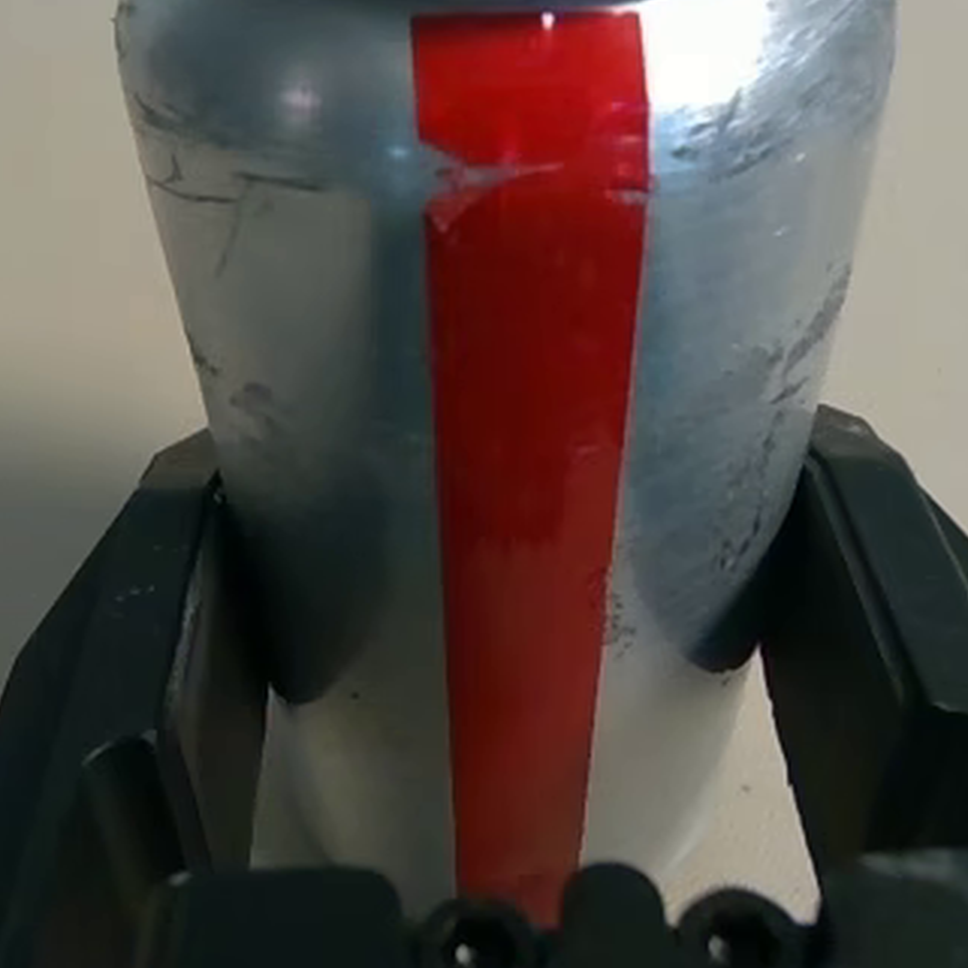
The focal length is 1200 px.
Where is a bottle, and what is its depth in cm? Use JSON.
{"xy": [505, 269], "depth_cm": 6.8}
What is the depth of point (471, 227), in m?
0.067
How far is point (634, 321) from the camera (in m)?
0.071
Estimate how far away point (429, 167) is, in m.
0.066
